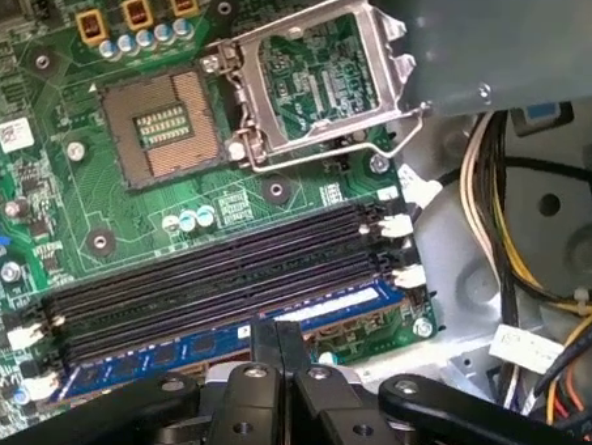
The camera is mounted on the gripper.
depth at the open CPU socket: 0.207 metres
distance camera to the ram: 0.190 metres
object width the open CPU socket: 0.039 metres
